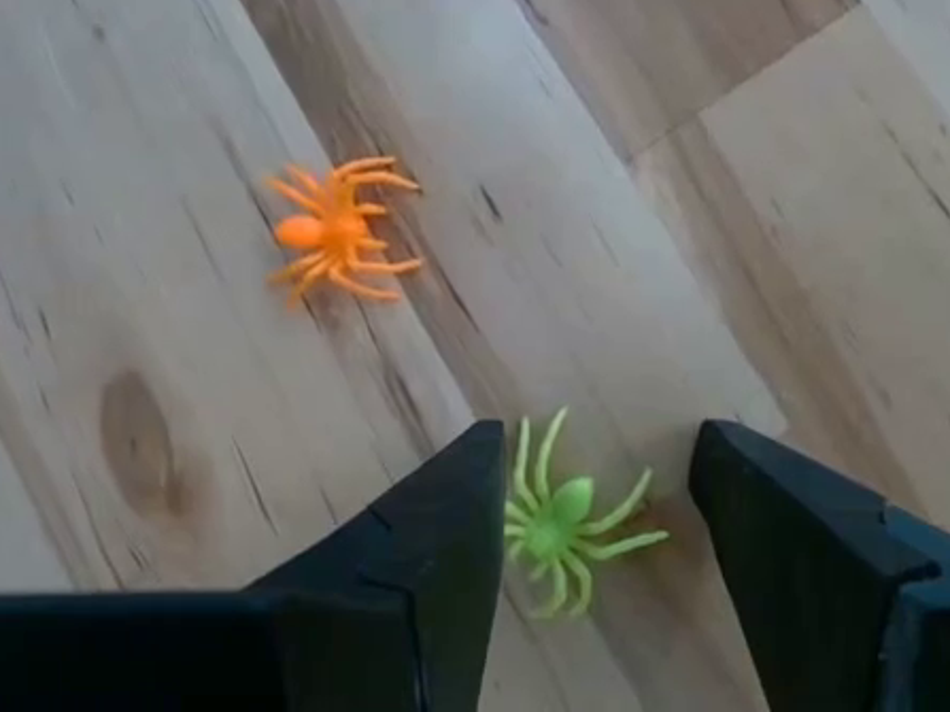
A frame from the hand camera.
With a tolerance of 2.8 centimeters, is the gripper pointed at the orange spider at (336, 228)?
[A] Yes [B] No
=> [B]
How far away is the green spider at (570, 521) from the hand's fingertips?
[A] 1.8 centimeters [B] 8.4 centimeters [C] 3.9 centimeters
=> [A]
